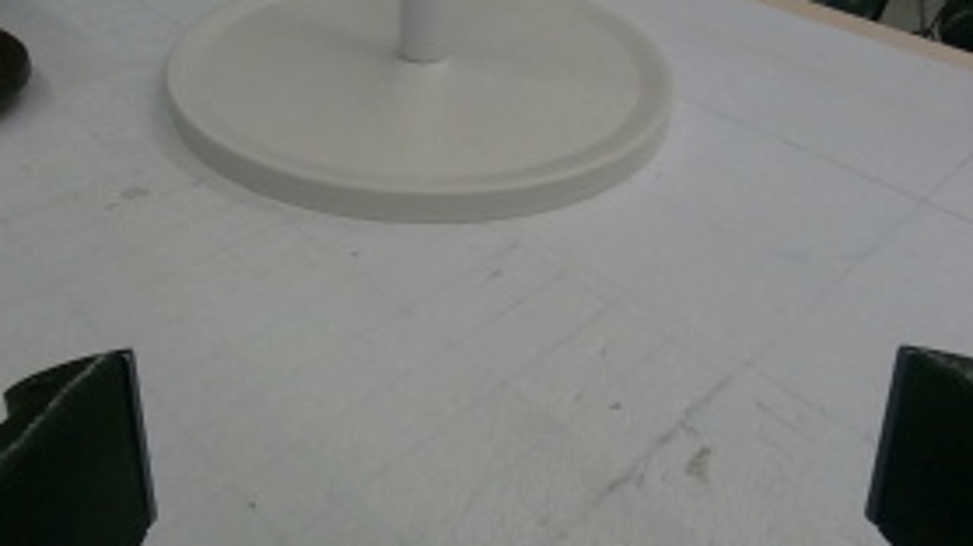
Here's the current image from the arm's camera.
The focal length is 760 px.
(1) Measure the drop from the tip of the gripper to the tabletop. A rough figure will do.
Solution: 6 cm
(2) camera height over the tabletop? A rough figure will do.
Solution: 15 cm
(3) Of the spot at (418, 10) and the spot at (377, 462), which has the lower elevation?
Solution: The spot at (377, 462)
